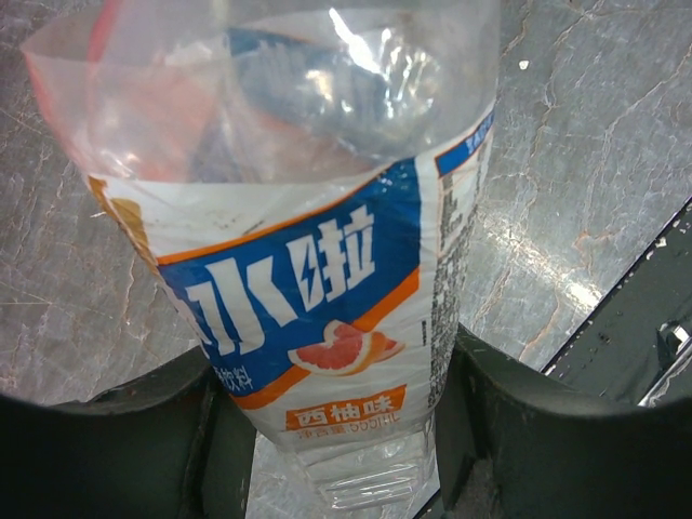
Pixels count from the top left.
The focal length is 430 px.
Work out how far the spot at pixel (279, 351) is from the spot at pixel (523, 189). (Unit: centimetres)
27.3 cm
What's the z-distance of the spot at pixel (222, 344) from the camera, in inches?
2.9 in
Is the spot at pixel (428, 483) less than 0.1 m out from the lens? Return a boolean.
false
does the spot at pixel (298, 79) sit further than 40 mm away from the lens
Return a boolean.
true
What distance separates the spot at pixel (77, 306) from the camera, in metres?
0.326 m
